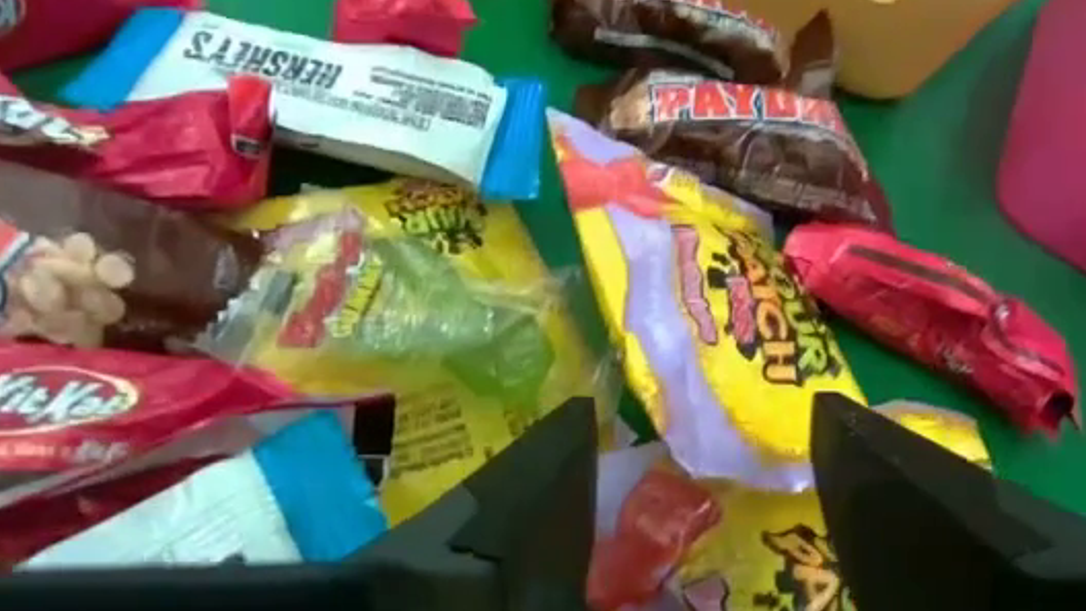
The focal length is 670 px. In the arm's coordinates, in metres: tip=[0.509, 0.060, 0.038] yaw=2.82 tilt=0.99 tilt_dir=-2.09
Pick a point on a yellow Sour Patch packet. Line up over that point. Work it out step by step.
Yellow Sour Patch packet: pixel (731, 344)
Going straight down, the gripper lands at: (698, 435)
Gap right in the image ≈ 0.010 m
Gap up in the image ≈ 0.022 m
Image right, in the arm's axes = (cos(yaw), sin(yaw)) = (cos(2.82), sin(2.82)) = (-0.949, 0.316)
Image up, in the arm's axes = (-sin(yaw), cos(yaw)) = (-0.316, -0.949)
Move = gap right × image right + gap up × image up = 0.010 × (-0.949, 0.316) + 0.022 × (-0.316, -0.949) = (-0.016, -0.018) m
Goal = tip + move = (0.509, 0.060) + (-0.016, -0.018) = (0.493, 0.042) m
Distance to move = √((-0.016)² + (-0.018)²) = 0.024 m
Already lined up (within 0.02 m)? 0.024 ≥ 0.02, so no
